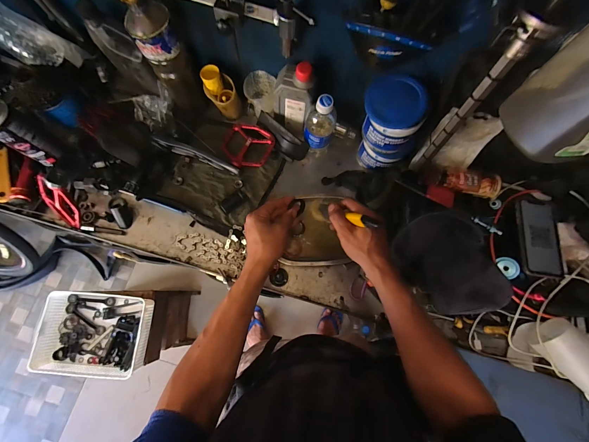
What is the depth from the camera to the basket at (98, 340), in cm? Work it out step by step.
Edges: (34, 335), (149, 335)
Actual size across the view ~ 38.9 cm
Size in pixels = 149 - 34 = 115 px
Focal length ~ 270 px
Distance from the camera = focal length * actual size / size in pixels = 270 * 38.9 / 115 = 91.3 cm
